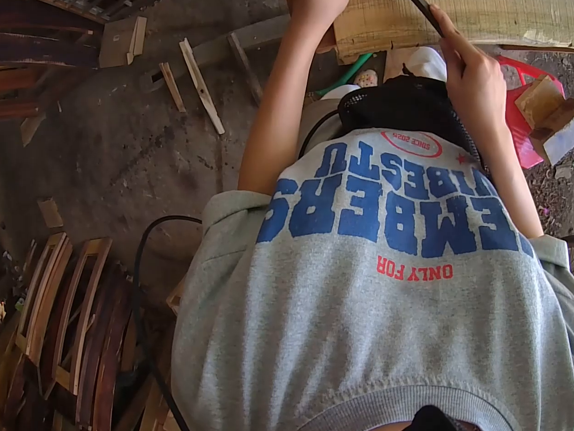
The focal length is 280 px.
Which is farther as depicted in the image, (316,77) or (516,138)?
(316,77)

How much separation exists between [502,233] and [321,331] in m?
0.150

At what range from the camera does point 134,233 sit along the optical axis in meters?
1.718

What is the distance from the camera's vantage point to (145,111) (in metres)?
1.324

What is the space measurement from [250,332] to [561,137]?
882mm

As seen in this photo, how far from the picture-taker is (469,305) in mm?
154

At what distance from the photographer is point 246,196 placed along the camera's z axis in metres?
0.301

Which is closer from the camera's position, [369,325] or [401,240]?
[369,325]

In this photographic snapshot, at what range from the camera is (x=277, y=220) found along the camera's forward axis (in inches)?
7.93

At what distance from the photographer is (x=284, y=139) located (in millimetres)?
308

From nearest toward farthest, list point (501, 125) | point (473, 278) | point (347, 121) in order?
point (473, 278) < point (501, 125) < point (347, 121)

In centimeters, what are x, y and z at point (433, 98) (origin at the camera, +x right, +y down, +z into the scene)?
(16.9, -14.2, 28.0)

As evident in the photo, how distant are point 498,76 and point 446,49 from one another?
0.209 feet

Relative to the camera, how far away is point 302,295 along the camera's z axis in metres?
0.165

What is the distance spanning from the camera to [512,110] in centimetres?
60.0

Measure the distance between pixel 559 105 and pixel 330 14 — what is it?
84.7cm

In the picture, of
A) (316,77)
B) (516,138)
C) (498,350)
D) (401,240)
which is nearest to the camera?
(498,350)

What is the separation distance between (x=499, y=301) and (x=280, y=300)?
0.147 m

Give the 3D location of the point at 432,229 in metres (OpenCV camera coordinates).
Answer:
(0.115, 0.012, 0.203)

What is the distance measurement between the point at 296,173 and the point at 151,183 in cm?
151.8

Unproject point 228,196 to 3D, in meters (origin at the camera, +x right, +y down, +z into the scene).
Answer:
(-0.065, -0.020, 0.302)

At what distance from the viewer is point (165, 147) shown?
1402 millimetres

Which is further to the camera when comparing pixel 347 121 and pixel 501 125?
pixel 347 121
